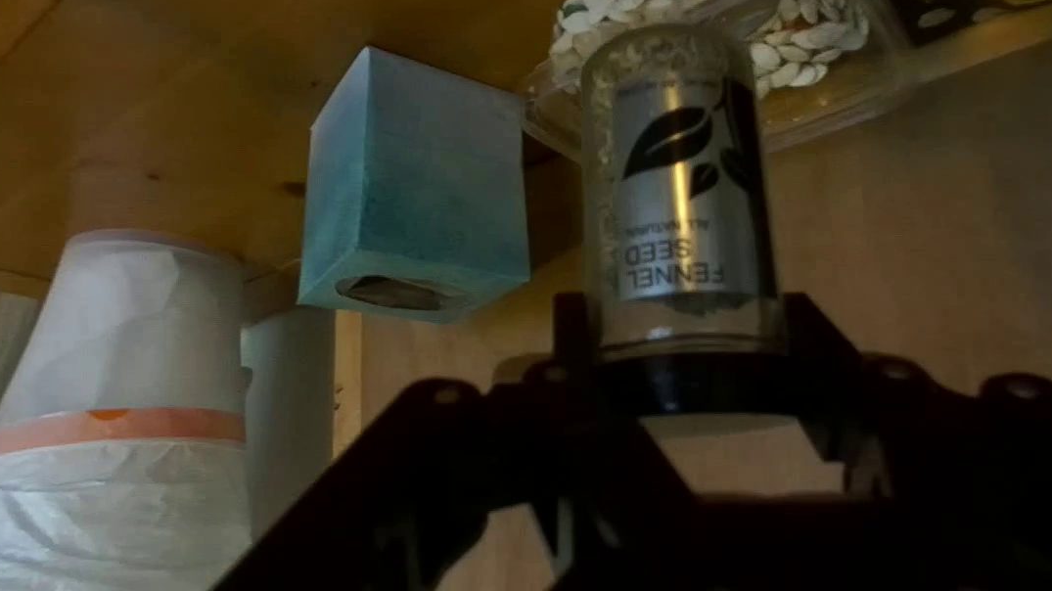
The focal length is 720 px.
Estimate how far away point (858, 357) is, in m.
0.132
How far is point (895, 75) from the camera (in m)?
0.392
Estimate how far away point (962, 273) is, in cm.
36.4
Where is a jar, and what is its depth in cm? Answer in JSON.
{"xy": [678, 242], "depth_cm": 14.9}
